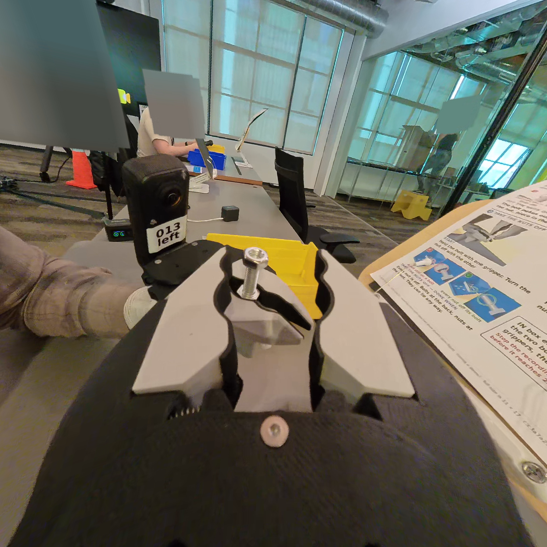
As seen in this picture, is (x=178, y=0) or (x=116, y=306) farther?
(x=178, y=0)

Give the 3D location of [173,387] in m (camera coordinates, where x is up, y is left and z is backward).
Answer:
(-0.031, 0.027, -0.062)

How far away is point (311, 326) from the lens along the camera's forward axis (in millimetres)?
165

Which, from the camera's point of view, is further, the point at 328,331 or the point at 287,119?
the point at 287,119

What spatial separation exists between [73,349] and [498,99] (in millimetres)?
7174

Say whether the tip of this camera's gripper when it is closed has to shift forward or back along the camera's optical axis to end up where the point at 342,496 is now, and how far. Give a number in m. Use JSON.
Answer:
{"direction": "back", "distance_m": 0.111}

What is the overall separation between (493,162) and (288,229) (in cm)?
551.8

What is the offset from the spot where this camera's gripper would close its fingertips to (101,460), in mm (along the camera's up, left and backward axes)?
(-54, 36, 104)

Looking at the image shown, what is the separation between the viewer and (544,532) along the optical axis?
0.891ft

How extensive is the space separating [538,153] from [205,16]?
239.78 inches

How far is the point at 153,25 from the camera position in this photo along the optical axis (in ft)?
8.347

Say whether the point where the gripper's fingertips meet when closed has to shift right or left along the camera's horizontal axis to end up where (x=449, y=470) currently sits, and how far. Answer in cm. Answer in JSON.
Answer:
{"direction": "right", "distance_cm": 3.6}

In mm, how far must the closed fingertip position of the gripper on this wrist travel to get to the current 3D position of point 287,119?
5533

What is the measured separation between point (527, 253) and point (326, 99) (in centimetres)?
562.4

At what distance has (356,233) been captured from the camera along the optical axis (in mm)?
3419

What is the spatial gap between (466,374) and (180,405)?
10.62 inches

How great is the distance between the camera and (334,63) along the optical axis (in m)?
4.352

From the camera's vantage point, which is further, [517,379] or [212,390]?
[517,379]

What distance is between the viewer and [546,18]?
272.6 cm

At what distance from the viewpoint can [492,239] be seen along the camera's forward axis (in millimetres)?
290

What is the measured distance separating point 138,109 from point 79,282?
363.0cm

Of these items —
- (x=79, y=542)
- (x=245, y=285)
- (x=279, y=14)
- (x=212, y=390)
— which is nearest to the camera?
(x=79, y=542)

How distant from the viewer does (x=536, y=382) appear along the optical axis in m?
0.194

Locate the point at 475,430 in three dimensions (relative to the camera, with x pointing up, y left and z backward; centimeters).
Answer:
(-3.7, -4.7, -5.4)

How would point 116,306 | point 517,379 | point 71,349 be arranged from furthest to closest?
point 71,349 > point 116,306 > point 517,379

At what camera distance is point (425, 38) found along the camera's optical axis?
9.726ft

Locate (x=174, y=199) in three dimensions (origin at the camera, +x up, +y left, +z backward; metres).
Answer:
(0.059, 0.080, -0.184)
